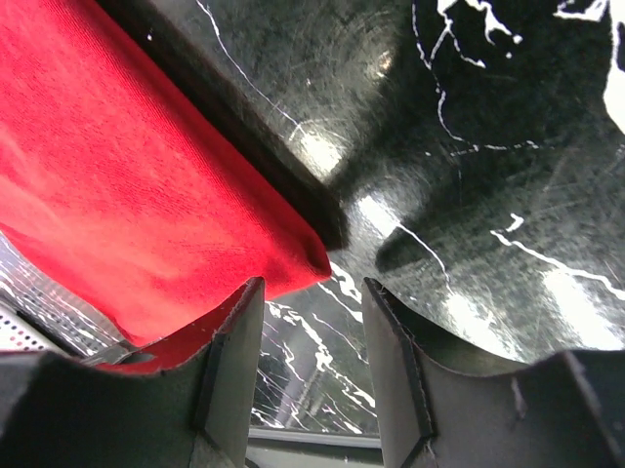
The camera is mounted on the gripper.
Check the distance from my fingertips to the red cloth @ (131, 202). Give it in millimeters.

89 millimeters.

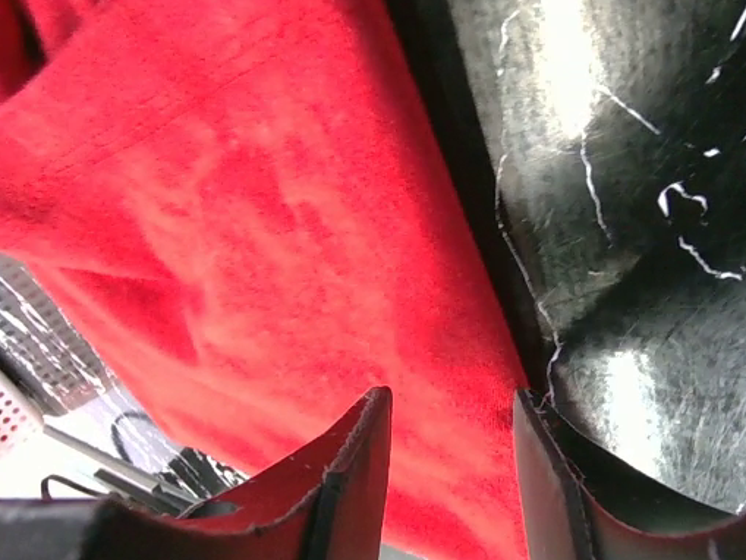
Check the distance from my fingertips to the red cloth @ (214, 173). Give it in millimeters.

85 millimeters.

